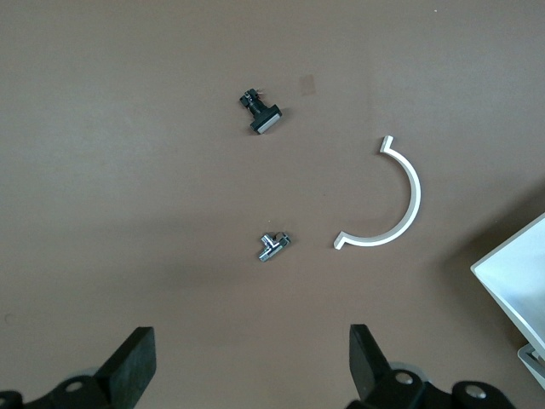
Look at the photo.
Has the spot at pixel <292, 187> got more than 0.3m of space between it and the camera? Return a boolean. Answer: true
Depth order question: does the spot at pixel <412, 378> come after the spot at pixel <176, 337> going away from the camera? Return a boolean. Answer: false
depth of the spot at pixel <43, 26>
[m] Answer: 0.524m
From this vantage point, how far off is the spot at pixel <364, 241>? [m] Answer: 0.532m
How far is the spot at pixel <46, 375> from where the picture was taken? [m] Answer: 0.629m
